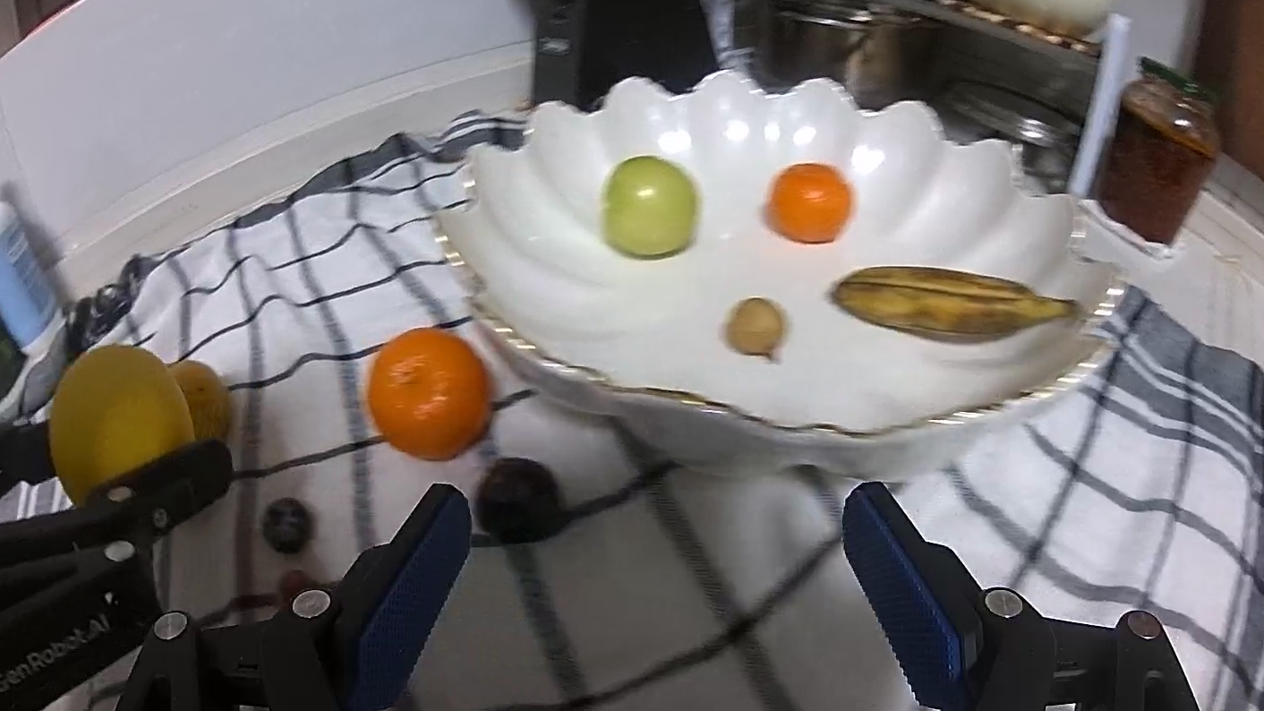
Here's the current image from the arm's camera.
Q: Suppose the frame gets spun around a half turn. Would the small brown fruit seen at (x=755, y=329) then be to the right or left of the banana?
A: right
Q: From the middle of the image, which direction, right or left, should a sideways sweep go so that it reaches the border having never met the banana?
A: left
Q: When a scanner sweeps this picture from top to bottom, does it reach the green apple earlier than the small brown fruit seen at (x=755, y=329)?
A: yes
Q: Which word should go in the gap of 'in real life, the green apple is ___ than the small brown fruit seen at (x=755, y=329)', bigger or smaller?
A: bigger
